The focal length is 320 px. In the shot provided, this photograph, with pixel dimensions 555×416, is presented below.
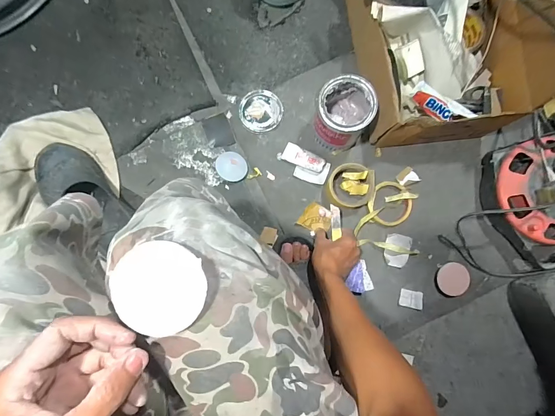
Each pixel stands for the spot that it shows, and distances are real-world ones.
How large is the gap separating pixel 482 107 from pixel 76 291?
2.387ft

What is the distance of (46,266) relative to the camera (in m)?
0.26

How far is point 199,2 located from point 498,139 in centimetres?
72.7

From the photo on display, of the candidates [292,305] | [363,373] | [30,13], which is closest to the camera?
[292,305]

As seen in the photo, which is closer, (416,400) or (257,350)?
(257,350)

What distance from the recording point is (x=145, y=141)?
681 millimetres

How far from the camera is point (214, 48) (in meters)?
0.70

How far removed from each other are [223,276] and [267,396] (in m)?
0.10

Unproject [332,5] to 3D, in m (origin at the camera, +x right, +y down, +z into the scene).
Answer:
(0.124, -0.453, 0.710)

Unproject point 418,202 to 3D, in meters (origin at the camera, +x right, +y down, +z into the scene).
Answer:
(0.295, -0.013, 0.666)

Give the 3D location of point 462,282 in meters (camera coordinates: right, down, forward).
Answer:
(0.377, 0.152, 0.648)

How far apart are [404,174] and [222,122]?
40.1cm

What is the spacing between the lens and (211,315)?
23.9cm

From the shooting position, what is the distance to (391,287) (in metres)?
0.66

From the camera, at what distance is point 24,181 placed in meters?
0.62

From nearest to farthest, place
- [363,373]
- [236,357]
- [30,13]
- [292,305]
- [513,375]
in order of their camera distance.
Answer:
[236,357]
[292,305]
[363,373]
[513,375]
[30,13]

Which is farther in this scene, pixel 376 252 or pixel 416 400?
pixel 376 252

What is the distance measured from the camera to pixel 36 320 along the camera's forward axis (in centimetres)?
23.8

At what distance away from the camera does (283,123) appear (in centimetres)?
69.2

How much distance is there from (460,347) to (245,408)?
0.59 metres

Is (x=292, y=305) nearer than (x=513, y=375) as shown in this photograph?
Yes

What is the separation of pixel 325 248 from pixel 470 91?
1.396 feet

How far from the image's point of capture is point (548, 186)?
1.873 ft
